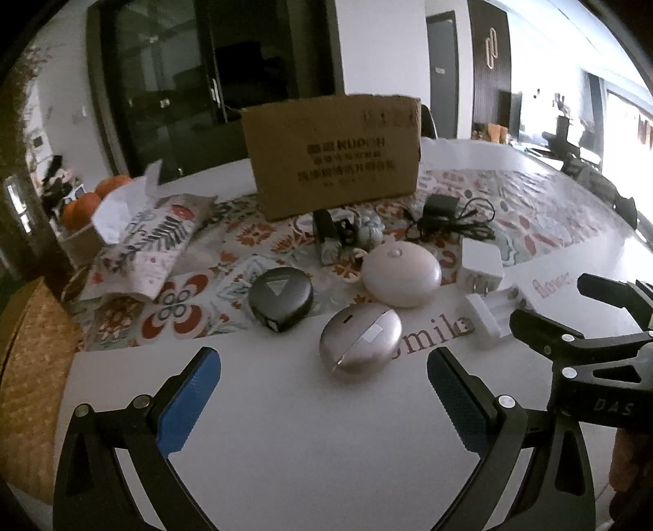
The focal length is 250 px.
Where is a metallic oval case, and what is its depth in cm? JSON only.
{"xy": [359, 342], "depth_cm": 15.0}
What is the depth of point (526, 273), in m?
0.213
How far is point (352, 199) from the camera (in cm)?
32.4
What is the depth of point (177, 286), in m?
0.251
